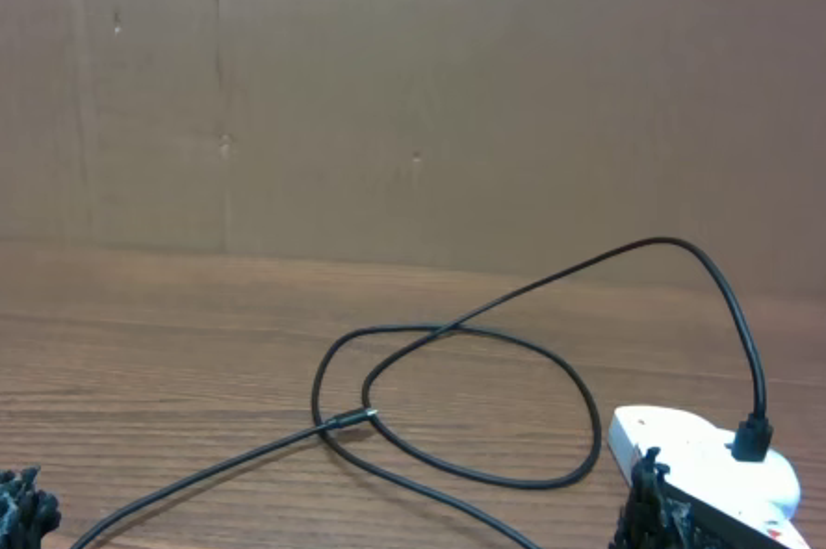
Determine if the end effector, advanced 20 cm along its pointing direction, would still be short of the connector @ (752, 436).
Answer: No
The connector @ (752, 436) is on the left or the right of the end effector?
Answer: Right
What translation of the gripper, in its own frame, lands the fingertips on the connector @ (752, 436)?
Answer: Right by 19.9 cm, down by 11.3 cm and forward by 15.8 cm
